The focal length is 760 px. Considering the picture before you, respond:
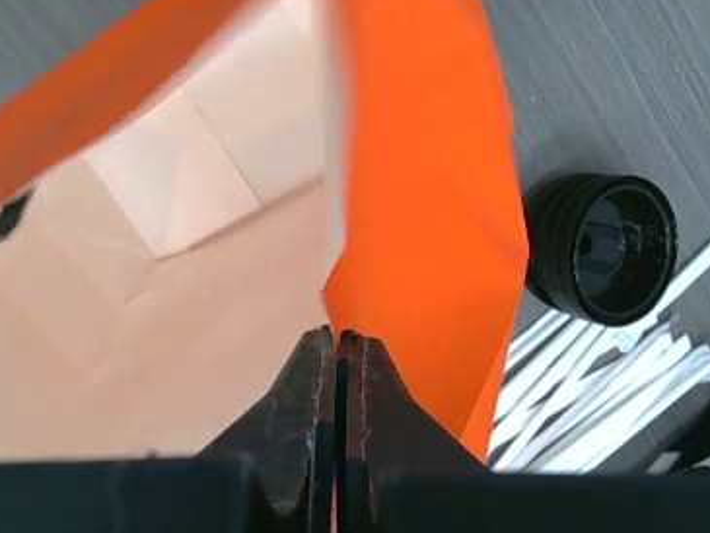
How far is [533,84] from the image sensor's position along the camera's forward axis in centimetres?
47.4

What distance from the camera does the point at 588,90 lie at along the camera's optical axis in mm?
486

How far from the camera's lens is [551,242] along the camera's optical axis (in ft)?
1.46

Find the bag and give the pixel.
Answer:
(417,123)

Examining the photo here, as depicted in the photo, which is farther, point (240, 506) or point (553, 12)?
point (553, 12)

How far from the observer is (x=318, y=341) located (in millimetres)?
135

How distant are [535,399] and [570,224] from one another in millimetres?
140

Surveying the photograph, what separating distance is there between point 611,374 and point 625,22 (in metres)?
0.24

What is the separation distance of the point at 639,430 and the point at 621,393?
33mm

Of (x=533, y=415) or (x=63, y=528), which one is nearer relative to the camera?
(x=63, y=528)

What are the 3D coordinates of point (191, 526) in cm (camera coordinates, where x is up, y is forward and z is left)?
(-1.2, 3.5, 0.7)

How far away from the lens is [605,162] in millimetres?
500

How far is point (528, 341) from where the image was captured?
0.51m

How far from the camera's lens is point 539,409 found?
0.52 m

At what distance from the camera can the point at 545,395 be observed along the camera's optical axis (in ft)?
1.69

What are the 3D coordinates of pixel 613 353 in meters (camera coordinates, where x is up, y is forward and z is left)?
(-0.060, 0.525, -0.179)

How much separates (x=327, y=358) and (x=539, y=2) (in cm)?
40.2

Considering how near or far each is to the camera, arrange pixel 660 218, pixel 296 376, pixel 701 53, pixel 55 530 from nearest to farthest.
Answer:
pixel 55 530, pixel 296 376, pixel 660 218, pixel 701 53
